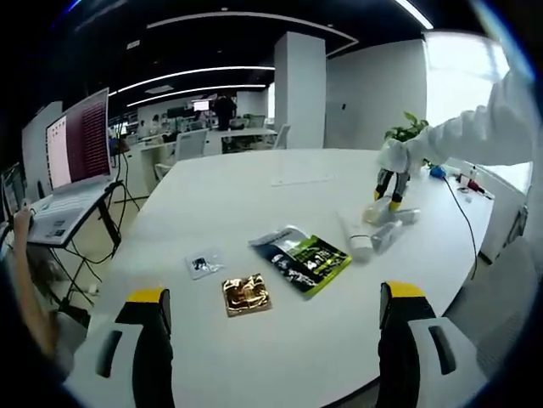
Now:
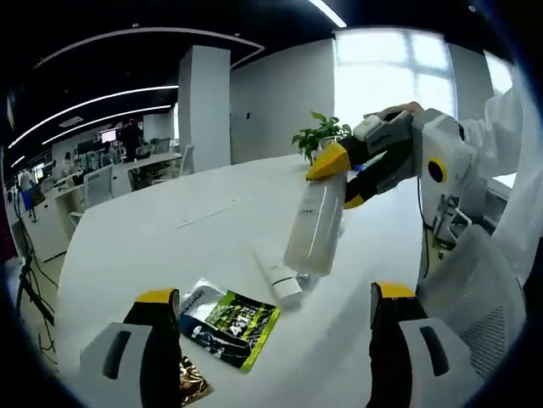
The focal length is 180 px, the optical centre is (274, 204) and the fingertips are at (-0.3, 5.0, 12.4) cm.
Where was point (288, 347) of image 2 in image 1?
[348, 289]
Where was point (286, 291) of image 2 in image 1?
[359, 245]
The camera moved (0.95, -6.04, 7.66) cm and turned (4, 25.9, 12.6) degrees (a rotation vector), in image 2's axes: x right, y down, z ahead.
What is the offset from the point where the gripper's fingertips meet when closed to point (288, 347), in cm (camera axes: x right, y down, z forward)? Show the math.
In image 1: (348, 289)
Lens distortion: too large to triangulate
Depth ≈ 18.7 cm
Right of the camera ≈ 1.8 cm
Down from the camera ≈ 19.4 cm
Offset = (right, down, depth) - fingertips = (1.8, 19.4, 18.7) - (-0.3, 5.0, 12.4) = (2.1, 14.4, 6.3) cm
Between the fingers? no
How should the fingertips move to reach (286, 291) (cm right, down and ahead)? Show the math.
In image 1: (359, 245)
Lens distortion: too large to triangulate
Depth ≈ 24.9 cm
Right of the camera ≈ 1.7 cm
Down from the camera ≈ 13.3 cm
Offset = (right, down, depth) - fingertips = (1.7, 13.3, 24.9) - (-0.3, 5.0, 12.4) = (2.0, 8.3, 12.5) cm
Between the fingers? no
